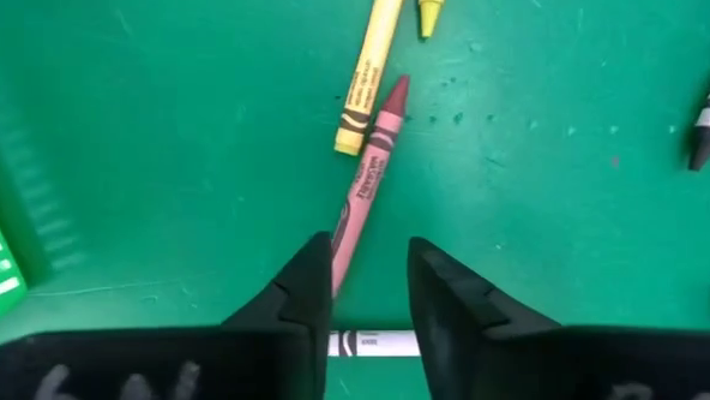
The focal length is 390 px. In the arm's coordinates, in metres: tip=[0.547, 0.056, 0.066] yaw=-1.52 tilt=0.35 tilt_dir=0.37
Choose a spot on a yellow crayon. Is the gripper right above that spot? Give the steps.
Yellow crayon: at (372, 65)
Spot straight below the gripper: (375, 237)
Gap right in the image ≈ -0.001 m
Gap up in the image ≈ 0.057 m
Image right, in the arm's axes = (cos(yaw), sin(yaw)) = (cos(-1.52), sin(-1.52)) = (0.051, -0.999)
Image up, in the arm's axes = (-sin(yaw), cos(yaw)) = (0.999, 0.051)
Move = gap right × image right + gap up × image up = -0.001 × (0.051, -0.999) + 0.057 × (0.999, 0.051) = (0.057, 0.004) m
New position = tip + move = (0.547, 0.056) + (0.057, 0.004) = (0.604, 0.060) m
Length of the move = √(0.057² + 0.004²) = 0.057 m
Lined up (within 0.02 m)? 0.057 ≥ 0.02, so no
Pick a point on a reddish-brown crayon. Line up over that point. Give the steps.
Reddish-brown crayon: at (369, 168)
Spot straight below the gripper: (375, 237)
Gap right in the image ≈ -0.002 m
Gap up in the image ≈ 0.024 m
Image right, in the arm's axes = (cos(yaw), sin(yaw)) = (cos(-1.52), sin(-1.52)) = (0.051, -0.999)
Image up, in the arm's axes = (-sin(yaw), cos(yaw)) = (0.999, 0.051)
Move = gap right × image right + gap up × image up = -0.002 × (0.051, -0.999) + 0.024 × (0.999, 0.051) = (0.024, 0.003) m
New position = tip + move = (0.547, 0.056) + (0.024, 0.003) = (0.571, 0.059) m
Length of the move = √(0.024² + 0.003²) = 0.024 m
Lined up to begin with (within 0.02 m)? 0.024 ≥ 0.02, so no
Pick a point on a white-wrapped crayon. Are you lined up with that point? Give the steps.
White-wrapped crayon: at (372, 345)
Spot straight below the gripper: (375, 237)
Gap right in the image ≈ -0.001 m
Gap up in the image ≈ -0.038 m
Image right, in the arm's axes = (cos(yaw), sin(yaw)) = (cos(-1.52), sin(-1.52)) = (0.051, -0.999)
Image up, in the arm's axes = (-sin(yaw), cos(yaw)) = (0.999, 0.051)
Move = gap right × image right + gap up × image up = -0.001 × (0.051, -0.999) + (-0.038) × (0.999, 0.051) = (-0.038, -0.001) m
New position = tip + move = (0.547, 0.056) + (-0.038, -0.001) = (0.509, 0.055) m
Length of the move = √((-0.038)² + (-0.001)²) = 0.038 m
Lined up (within 0.02 m)? 0.038 ≥ 0.02, so no
